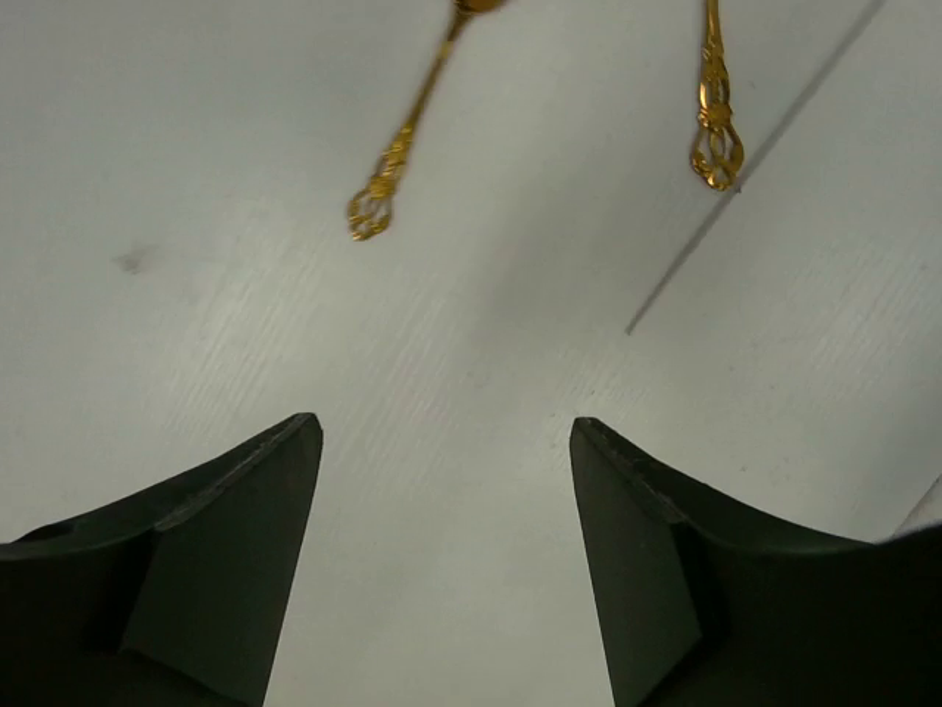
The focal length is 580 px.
Question: Compute the distance along the gripper's forward axis from the finger tips to the gold spoon @ (371, 206). (in cm) Roughly is fine. Just the number.
Answer: 15

Question: The gripper needs to line up with the gold spoon @ (371, 206); what side-to-side move does that take in cm? Roughly is fine. Just the number. Use signs: + is left.
Answer: 4

